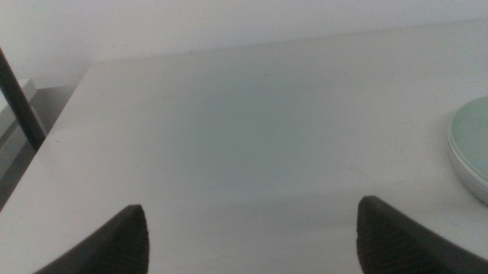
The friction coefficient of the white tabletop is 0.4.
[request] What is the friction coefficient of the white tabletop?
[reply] The white tabletop's friction coefficient is 0.4.
[request] How far do the arm's fingertips sit from the dark post seen at 18,99 in centimetres? Return JSON.
[reply] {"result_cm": 35.9}
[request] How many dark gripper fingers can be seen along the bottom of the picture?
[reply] Two dark gripper fingers can be seen.
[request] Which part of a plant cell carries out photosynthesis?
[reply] The chloroplast
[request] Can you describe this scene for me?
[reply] A mostly bare, pale tabletop fills the view, with a soft greenish tint across its middle. Part of a rounded, pale green object shows at the right edge, and a dark upright bar stands at the upper left. Two blurry dark shapes, probably the gripper's fingers, poke in from the bottom.
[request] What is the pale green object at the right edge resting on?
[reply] It is resting on the white surface.
